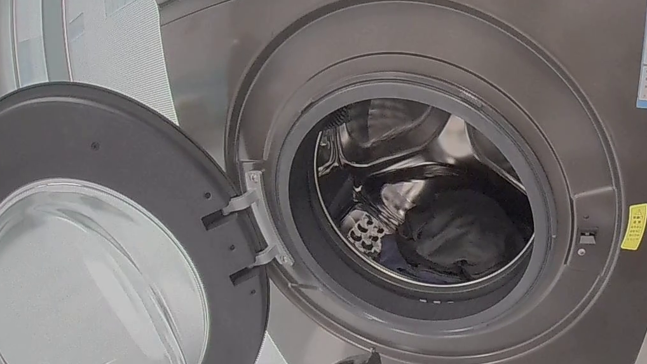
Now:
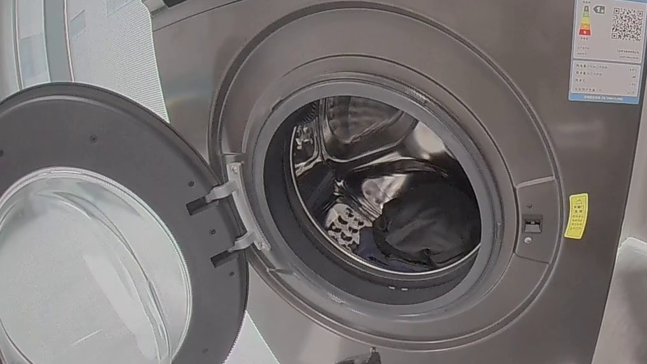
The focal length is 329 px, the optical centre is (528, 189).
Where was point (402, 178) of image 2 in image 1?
[421, 184]
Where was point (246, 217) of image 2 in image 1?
[267, 230]
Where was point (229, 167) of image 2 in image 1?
[248, 175]
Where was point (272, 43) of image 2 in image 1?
[303, 38]
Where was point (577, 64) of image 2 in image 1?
out of view
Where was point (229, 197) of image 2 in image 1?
[248, 209]
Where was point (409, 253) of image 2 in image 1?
[442, 264]
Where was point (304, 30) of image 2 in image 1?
[341, 24]
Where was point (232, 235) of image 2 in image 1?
[253, 250]
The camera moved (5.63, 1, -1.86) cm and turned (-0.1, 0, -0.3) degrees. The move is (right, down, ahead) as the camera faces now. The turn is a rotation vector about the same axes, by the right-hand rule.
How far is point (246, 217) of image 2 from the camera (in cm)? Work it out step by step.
Same point in image 1: (267, 230)
Lens distortion: too large to triangulate
Depth by eye ≈ 36.3 cm
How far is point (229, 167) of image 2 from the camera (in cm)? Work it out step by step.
Same point in image 1: (248, 175)
Lens distortion: too large to triangulate
Depth by eye ≈ 33.1 cm
